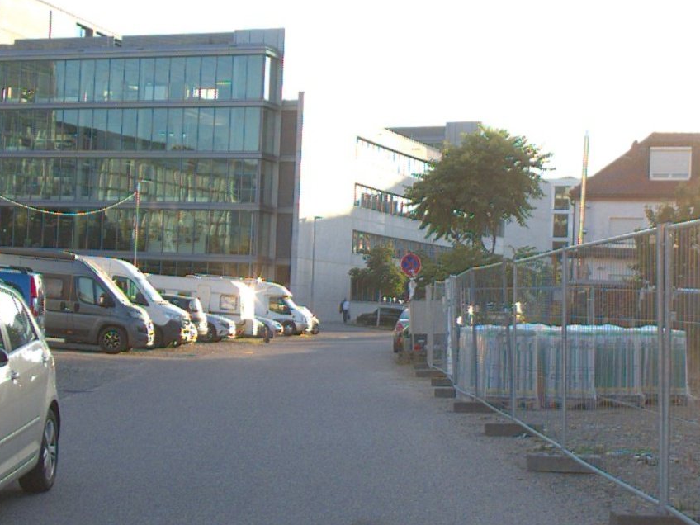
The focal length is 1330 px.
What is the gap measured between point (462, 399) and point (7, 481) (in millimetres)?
13745

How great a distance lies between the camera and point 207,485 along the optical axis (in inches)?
419

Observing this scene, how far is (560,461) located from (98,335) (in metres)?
25.8

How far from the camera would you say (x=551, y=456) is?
12.2m

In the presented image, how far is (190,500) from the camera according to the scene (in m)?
9.89

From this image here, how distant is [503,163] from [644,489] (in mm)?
27092

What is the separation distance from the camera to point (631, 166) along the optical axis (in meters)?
57.1

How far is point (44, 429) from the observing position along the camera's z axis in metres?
9.80

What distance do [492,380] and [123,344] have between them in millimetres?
18624

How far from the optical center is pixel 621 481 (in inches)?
449

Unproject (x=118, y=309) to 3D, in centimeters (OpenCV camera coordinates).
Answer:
(-633, 121, 3643)

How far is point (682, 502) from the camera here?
32.9 feet

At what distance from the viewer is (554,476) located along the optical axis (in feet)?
38.7

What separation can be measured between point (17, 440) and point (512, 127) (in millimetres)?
30999

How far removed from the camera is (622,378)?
68.5ft

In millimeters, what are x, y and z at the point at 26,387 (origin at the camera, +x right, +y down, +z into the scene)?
(-2231, 824, 9189)

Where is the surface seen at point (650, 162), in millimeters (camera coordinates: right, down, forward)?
(12614, -4031, 56070)
